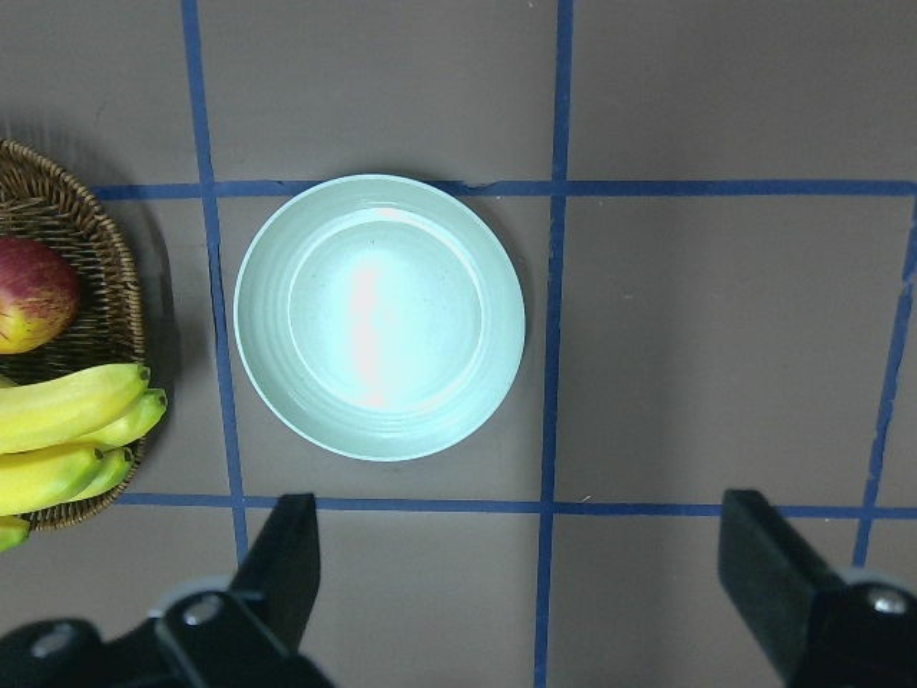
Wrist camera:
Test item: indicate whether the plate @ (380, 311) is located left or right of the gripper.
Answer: Left
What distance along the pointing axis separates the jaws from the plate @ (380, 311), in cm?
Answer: 31.3 centimetres
